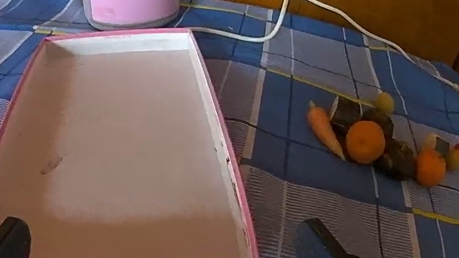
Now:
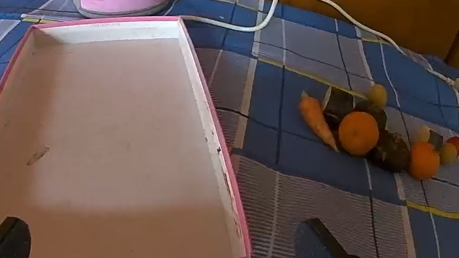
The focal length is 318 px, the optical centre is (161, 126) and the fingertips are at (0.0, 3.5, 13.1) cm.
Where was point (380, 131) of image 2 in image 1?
[387, 139]
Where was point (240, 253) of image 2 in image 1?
out of view
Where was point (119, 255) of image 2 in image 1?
out of view
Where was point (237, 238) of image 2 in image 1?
[245, 246]
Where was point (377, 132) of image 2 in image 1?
[384, 140]
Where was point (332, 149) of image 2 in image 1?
[339, 158]
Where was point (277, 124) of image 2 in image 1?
[285, 134]
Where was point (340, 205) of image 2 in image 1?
[346, 213]
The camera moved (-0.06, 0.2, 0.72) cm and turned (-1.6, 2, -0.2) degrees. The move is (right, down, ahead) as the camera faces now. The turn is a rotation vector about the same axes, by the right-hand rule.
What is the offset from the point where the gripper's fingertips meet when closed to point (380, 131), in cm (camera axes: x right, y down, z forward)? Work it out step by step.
In image 1: (387, 139)
Lens distortion: too large to triangulate
Depth by eye ≈ 26.3 cm
Right of the camera ≈ 21.9 cm
Down from the camera ≈ 0.6 cm
From the fingertips = (right, down, depth) - fingertips = (21.9, 0.6, 26.3) - (0.0, 3.5, 13.1) = (21.9, -2.9, 13.2) cm
Between the fingers? no
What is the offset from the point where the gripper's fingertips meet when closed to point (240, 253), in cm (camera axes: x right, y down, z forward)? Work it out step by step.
In image 1: out of view, so can't triangulate
Depth by eye ≈ 17.4 cm
Right of the camera ≈ 4.7 cm
Down from the camera ≈ 7.6 cm
From the fingertips = (right, down, depth) - fingertips = (4.7, 7.6, 17.4) - (0.0, 3.5, 13.1) = (4.7, 4.1, 4.3) cm
Between the fingers? no
